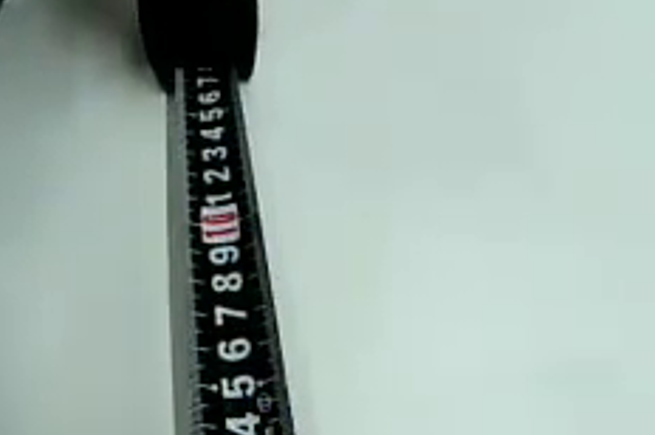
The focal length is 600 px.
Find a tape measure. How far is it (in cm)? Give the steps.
Location: (235, 391)
Opposite edges: (183, 347), (275, 332)
Size in the image = √((275 − 183)² + (347 − 332)²) = 93 px
Real size ≈ 2.3 cm
Distance = focal length × real size / size in the image = 600 × 2.3 / 93 = 14.8 cm
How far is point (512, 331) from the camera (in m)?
0.155
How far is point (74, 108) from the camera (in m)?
0.218
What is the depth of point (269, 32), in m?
0.242
